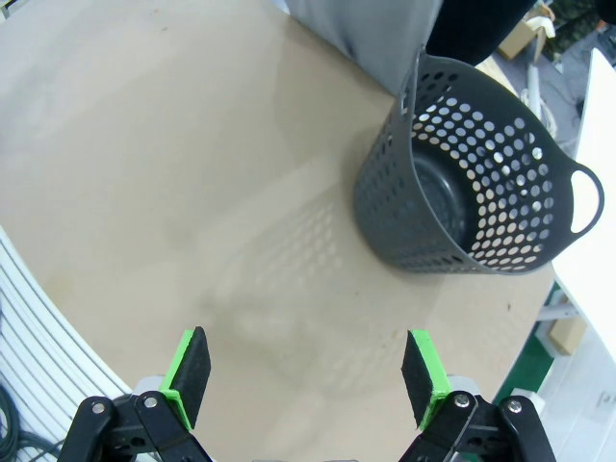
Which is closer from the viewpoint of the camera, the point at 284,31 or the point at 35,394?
the point at 35,394

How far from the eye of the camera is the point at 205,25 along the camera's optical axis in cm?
49.7

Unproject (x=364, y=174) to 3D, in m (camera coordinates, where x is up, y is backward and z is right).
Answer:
(0.083, -0.423, 0.070)

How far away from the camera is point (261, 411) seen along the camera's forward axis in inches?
15.73

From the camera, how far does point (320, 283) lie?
45.1 cm

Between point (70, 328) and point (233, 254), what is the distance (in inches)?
9.46

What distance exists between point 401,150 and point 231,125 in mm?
274

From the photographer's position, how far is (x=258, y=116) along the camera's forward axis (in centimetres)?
48.0

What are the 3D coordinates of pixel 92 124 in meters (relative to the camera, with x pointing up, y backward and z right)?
(0.171, -0.421, -0.315)

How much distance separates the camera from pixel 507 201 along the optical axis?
422 millimetres

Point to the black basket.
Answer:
(462, 192)

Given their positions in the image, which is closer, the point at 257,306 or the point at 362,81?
the point at 257,306

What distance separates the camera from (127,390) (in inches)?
14.35

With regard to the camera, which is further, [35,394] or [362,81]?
[362,81]

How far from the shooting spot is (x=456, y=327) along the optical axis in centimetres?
48.4

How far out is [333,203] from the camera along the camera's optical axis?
47.8cm

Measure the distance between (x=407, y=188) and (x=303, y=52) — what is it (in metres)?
0.363

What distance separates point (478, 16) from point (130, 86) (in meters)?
0.522
